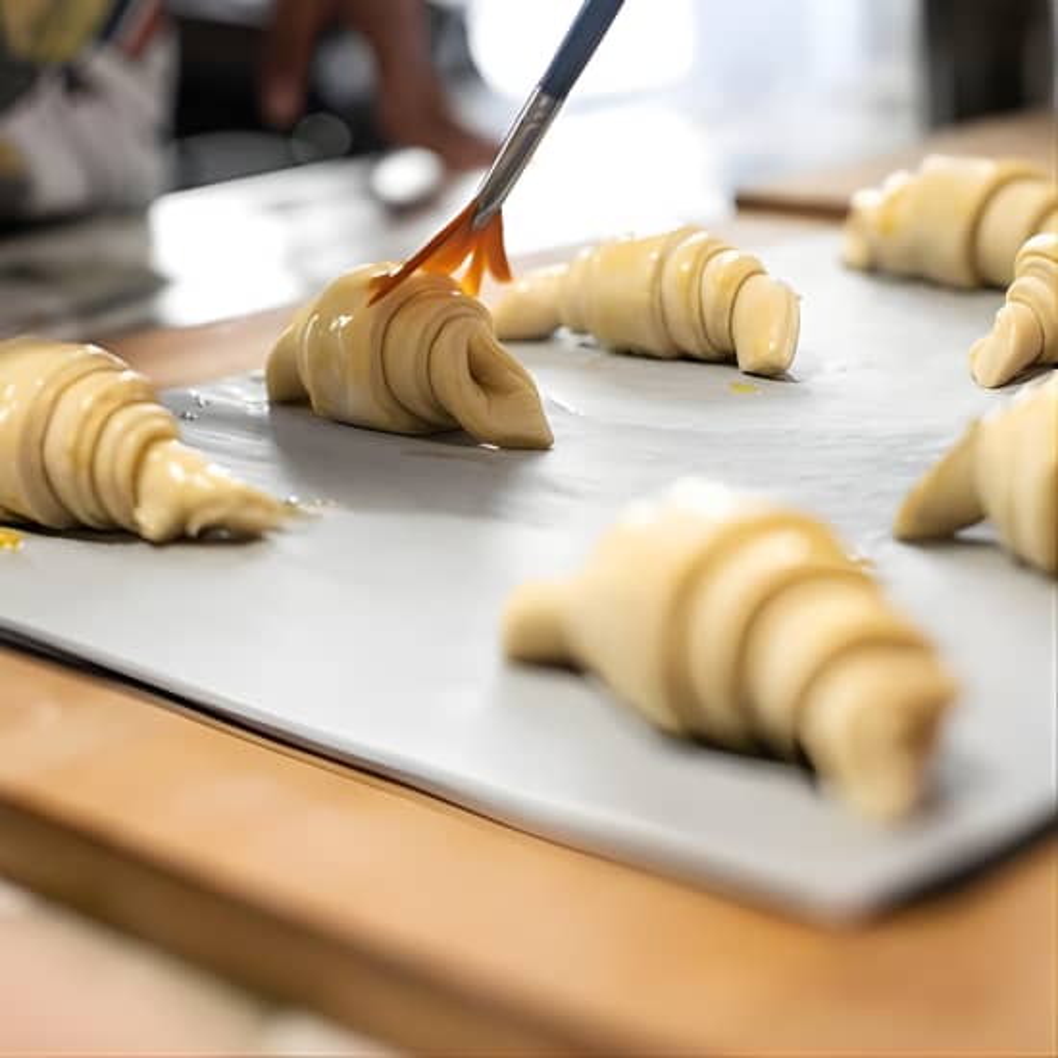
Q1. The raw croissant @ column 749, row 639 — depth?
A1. 26.8 inches

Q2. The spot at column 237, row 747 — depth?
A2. 29.7 inches

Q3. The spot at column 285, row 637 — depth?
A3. 31.8 inches

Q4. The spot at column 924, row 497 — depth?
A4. 32.5 inches

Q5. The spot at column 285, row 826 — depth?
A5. 27.7 inches

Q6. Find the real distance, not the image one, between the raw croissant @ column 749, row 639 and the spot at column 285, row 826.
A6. 4.9 inches

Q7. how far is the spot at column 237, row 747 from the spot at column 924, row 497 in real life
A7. 8.5 inches

